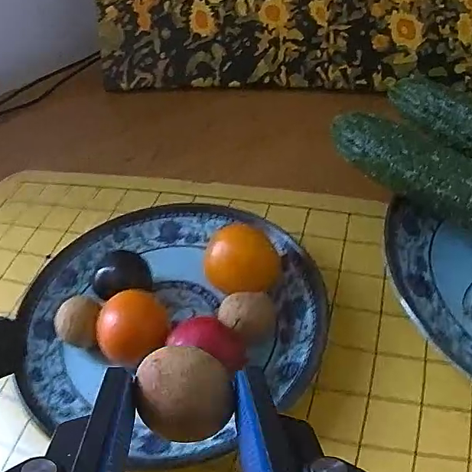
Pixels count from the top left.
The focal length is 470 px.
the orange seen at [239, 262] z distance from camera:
8.0 inches.
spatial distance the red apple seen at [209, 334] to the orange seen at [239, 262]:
1.6 inches.
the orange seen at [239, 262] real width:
1.3 inches.
